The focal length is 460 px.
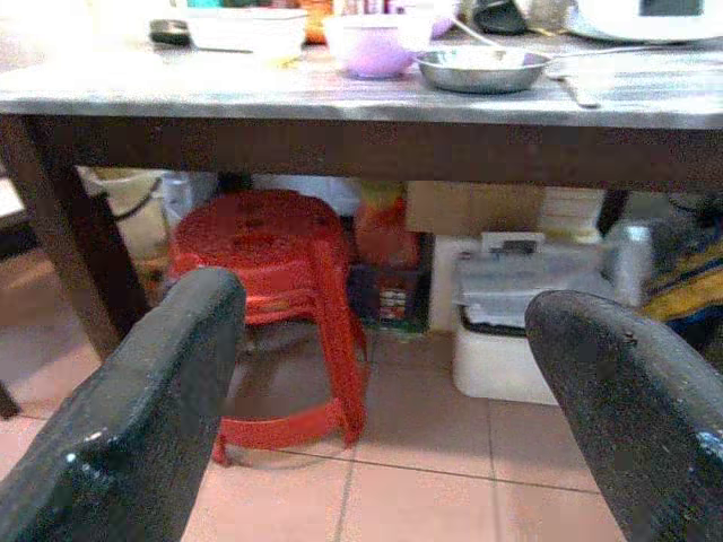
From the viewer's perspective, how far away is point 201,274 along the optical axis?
89mm

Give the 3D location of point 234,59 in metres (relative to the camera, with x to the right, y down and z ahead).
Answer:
(-0.209, -0.333, 0.719)

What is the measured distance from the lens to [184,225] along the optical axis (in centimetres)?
79.7

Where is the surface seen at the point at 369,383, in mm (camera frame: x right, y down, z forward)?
(7, 259, 1059)

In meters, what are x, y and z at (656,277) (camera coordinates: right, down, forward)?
(0.616, 0.013, 0.973)

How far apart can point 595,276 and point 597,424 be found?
988 millimetres

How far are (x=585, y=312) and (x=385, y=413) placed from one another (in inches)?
37.37

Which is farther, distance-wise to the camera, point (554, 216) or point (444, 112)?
point (554, 216)

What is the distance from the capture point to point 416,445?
0.921 metres

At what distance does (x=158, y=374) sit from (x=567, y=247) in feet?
3.479

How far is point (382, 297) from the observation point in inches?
46.30

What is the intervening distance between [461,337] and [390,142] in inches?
21.17

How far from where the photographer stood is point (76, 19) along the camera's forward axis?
44.95 inches

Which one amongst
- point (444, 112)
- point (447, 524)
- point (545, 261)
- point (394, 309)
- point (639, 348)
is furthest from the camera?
point (394, 309)

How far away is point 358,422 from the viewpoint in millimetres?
923

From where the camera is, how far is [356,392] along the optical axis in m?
0.882

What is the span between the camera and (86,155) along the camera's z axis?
58.6cm

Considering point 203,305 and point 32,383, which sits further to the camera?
point 32,383

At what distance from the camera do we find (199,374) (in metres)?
0.074

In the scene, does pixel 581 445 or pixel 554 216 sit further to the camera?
pixel 554 216

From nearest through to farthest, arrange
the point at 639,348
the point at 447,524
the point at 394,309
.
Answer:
the point at 639,348 < the point at 447,524 < the point at 394,309

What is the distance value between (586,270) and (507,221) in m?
0.196

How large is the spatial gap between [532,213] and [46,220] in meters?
0.914
